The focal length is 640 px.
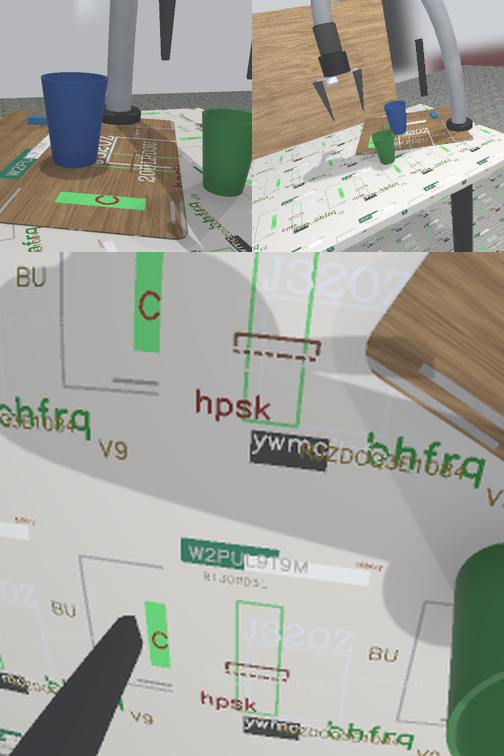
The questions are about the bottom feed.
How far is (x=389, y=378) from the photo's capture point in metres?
0.237

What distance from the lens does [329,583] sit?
0.289m

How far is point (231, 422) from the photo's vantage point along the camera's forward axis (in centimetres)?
26.1

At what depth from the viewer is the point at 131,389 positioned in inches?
10.32

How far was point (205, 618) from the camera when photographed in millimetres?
313

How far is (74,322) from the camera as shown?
25.3 cm

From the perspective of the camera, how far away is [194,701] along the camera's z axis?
1.126 ft
